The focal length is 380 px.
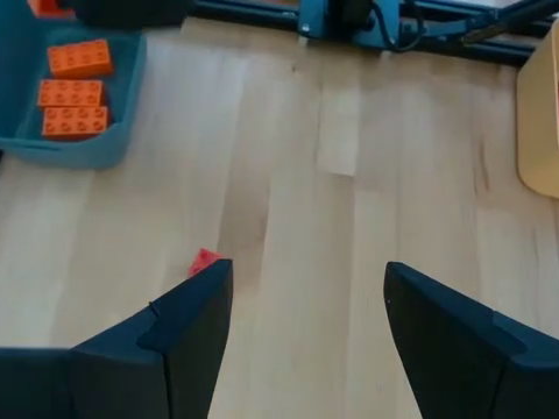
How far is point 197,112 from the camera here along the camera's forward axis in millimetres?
439

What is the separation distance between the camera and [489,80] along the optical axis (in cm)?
49.7

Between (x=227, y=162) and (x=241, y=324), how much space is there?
17.5 centimetres

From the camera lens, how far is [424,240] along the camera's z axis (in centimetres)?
41.5

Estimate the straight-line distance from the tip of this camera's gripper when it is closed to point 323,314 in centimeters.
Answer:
28.4

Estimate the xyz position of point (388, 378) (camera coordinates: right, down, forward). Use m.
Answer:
(0.106, 0.165, 0.364)

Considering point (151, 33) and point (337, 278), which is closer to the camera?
point (337, 278)

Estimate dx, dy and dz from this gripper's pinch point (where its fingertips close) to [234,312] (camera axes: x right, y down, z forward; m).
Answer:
(-0.053, 0.082, 0.261)

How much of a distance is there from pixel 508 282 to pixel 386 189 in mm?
165

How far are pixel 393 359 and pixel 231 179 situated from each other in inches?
9.80

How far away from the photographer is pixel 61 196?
0.391 m

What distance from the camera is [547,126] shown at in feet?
1.325

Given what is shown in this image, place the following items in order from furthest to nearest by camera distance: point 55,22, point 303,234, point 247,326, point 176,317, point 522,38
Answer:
point 522,38, point 55,22, point 303,234, point 247,326, point 176,317

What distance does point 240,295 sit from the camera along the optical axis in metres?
0.376

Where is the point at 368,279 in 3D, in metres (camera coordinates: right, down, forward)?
(0.093, 0.074, 0.394)

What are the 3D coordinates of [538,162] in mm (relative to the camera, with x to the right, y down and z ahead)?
(285, -52, 414)

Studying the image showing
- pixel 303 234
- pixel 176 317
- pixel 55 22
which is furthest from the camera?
pixel 55 22

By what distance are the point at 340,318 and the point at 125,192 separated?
10.24 inches

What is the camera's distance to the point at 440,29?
474 millimetres

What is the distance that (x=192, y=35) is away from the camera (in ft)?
1.559

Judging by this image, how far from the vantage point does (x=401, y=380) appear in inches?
14.35

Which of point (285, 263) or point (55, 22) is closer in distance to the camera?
point (285, 263)

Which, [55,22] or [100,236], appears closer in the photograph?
[100,236]

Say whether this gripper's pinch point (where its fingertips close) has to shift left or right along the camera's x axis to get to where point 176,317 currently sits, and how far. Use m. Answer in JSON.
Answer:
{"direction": "left", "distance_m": 0.028}

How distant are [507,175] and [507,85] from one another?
0.133m

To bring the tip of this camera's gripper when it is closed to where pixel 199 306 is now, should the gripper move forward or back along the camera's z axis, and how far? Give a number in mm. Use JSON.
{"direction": "back", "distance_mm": 35}

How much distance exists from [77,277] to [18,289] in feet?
0.181
